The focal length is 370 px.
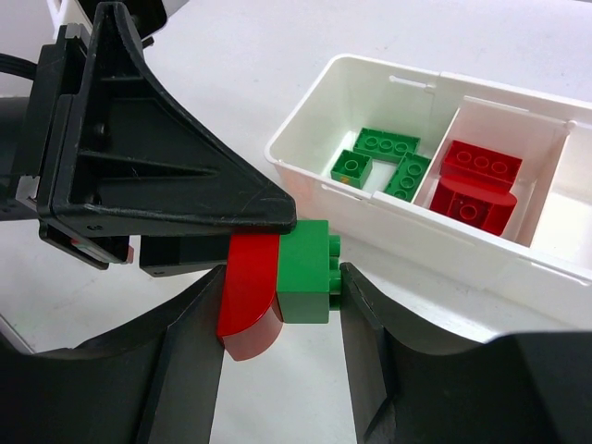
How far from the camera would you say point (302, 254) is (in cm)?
13.6

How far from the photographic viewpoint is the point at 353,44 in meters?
0.492

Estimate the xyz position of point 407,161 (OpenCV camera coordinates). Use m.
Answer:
(0.108, -0.062, 0.358)

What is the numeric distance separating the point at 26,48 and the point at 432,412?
695mm

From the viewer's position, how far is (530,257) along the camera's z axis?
220 mm

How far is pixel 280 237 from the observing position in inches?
5.56

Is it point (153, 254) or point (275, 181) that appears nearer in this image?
point (153, 254)

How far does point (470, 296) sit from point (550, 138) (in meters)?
0.146

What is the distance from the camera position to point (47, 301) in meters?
0.372

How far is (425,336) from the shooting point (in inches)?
2.95

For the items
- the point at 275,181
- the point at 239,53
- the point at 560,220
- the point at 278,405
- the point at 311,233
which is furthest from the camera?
the point at 239,53

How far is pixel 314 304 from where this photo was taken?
134 mm

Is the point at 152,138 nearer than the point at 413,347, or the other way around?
the point at 413,347

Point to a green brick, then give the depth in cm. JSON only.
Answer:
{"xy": [305, 273], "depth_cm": 13.1}

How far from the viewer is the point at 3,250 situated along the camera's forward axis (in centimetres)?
41.6

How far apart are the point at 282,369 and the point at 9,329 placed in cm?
28.4

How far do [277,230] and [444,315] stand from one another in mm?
219

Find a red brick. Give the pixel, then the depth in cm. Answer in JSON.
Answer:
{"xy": [250, 297], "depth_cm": 12.8}

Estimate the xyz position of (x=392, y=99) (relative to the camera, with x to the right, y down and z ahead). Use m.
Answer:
(0.092, -0.122, 0.354)
